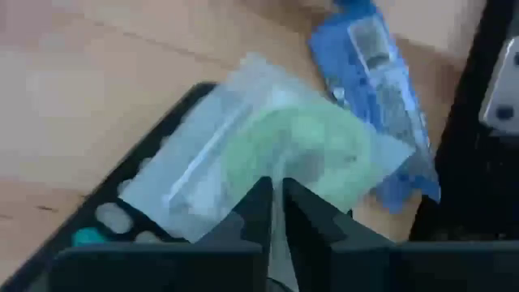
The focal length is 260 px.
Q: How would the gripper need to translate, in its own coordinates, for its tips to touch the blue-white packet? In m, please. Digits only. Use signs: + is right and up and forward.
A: 0.047, 0.051, 0.066
